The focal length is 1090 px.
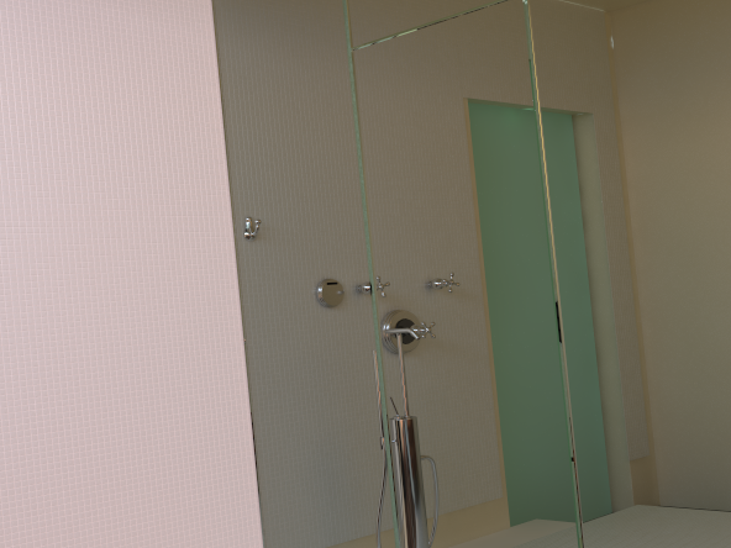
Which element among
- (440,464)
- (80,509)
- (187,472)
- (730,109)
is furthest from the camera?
(187,472)

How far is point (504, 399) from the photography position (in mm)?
2936

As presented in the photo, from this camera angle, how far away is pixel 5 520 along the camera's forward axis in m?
3.18

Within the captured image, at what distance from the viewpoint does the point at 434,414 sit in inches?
123

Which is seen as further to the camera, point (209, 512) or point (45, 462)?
point (209, 512)

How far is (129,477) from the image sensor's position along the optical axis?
3.45 meters

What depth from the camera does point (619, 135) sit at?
2.63 meters

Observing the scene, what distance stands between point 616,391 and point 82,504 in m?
1.67

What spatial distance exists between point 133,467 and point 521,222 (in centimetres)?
148

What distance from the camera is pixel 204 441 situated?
12.0 feet

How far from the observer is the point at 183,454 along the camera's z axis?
359 centimetres

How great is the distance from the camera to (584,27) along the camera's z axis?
2702 millimetres

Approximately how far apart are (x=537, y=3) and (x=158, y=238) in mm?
1481

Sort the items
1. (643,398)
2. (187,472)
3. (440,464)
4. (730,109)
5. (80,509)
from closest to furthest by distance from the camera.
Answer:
(730,109)
(643,398)
(440,464)
(80,509)
(187,472)

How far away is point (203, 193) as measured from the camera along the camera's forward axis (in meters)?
3.73

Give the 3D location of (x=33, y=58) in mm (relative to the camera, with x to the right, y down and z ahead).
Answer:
(-992, -647, 3378)

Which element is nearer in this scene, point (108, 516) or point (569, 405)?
point (569, 405)

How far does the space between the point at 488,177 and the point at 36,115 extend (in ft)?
4.57

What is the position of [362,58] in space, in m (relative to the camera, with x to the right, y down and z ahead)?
(-0.01, -0.65, 3.30)

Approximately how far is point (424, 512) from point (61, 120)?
162 cm

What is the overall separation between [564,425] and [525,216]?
553mm

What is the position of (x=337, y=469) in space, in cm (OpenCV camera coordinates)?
(-9, 62, 346)

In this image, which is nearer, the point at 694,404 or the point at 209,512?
the point at 694,404
